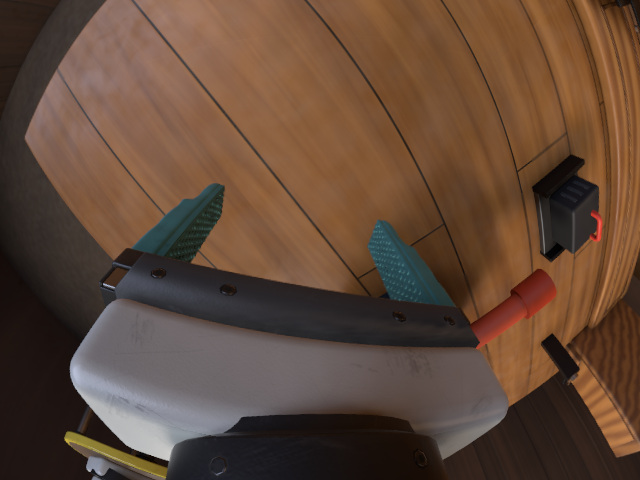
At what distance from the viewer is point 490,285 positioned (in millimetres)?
330

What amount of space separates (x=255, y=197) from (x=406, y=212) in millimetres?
155

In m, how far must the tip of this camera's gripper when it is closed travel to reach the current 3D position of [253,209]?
0.085

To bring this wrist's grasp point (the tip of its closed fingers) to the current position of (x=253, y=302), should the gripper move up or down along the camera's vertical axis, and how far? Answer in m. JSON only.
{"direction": "down", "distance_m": 0.032}

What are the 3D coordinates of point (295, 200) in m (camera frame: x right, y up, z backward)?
(-0.024, 0.038, -0.251)

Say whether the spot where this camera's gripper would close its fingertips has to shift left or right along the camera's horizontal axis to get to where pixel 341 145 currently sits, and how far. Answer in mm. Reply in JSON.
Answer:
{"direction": "right", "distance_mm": 34}

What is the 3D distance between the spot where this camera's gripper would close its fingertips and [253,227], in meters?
0.093

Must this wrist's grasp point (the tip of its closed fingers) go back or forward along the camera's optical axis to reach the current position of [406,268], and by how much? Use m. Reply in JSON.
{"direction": "back", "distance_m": 0.050}

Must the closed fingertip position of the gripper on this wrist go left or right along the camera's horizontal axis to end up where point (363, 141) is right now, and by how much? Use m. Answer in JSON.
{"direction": "right", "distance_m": 0.054}

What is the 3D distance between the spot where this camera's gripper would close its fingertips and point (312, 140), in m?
0.084

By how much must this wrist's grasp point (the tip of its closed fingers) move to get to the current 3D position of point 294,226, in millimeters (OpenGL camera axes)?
(-11, -3, -79)

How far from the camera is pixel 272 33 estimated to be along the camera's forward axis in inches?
6.88

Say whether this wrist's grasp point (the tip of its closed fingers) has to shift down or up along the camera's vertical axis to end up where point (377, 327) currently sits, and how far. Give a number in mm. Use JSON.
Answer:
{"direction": "down", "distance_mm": 40}

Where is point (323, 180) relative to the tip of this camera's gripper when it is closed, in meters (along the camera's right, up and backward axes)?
(0.018, 0.040, -0.059)

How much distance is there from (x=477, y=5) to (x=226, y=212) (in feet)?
1.140

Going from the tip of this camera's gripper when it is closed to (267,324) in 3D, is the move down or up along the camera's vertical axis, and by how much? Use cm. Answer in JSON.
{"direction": "down", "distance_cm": 3.6}

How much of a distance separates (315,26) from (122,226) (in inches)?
11.45

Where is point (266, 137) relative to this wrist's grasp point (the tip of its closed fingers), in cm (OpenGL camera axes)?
(-3.4, 7.6, -3.5)

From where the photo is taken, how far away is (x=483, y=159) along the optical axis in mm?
241

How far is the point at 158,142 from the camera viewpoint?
0.209 metres
